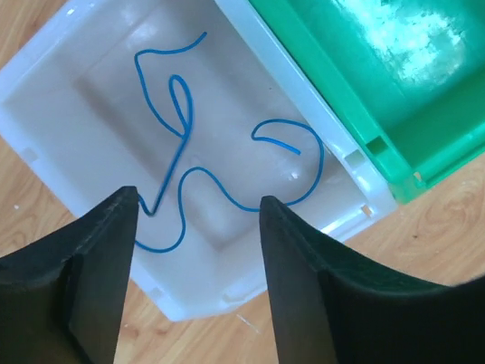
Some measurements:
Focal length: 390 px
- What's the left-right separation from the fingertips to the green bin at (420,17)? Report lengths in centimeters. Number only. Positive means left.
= -11.8
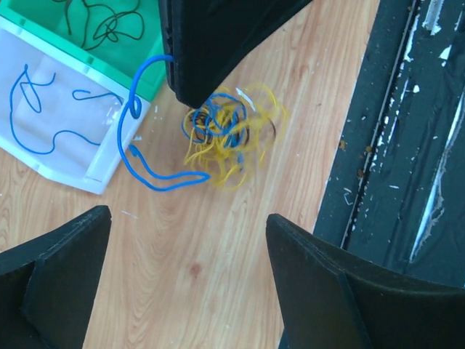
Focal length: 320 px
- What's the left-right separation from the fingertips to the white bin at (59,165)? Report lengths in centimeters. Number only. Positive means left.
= 14.5
